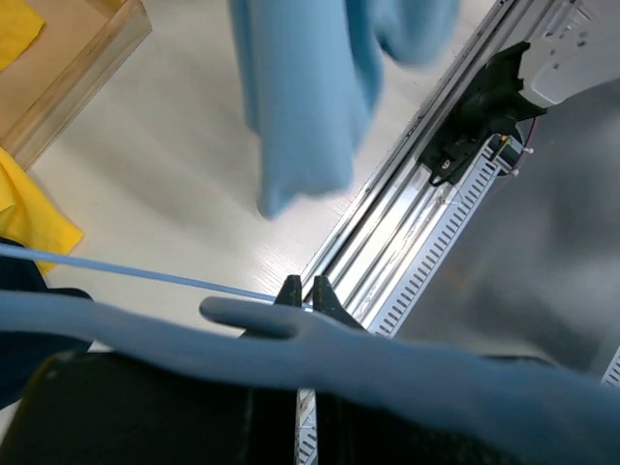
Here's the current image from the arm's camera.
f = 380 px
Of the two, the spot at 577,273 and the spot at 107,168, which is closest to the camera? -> the spot at 107,168
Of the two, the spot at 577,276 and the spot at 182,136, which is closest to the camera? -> the spot at 182,136
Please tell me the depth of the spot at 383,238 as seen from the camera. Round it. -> 55 cm
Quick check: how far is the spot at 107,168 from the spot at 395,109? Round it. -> 41 cm
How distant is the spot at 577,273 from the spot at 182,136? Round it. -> 65 cm
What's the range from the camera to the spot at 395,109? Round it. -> 57 cm
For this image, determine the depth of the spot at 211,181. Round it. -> 51 cm
